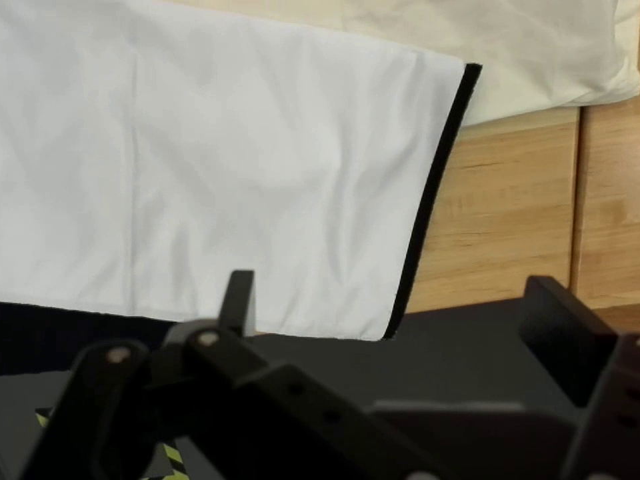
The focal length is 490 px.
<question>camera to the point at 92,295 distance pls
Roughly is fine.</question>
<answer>49 centimetres</answer>
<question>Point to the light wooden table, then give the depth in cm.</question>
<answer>501,213, 47 centimetres</answer>
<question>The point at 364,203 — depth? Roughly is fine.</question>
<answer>46 centimetres</answer>
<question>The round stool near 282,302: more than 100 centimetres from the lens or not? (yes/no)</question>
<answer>not in the image</answer>
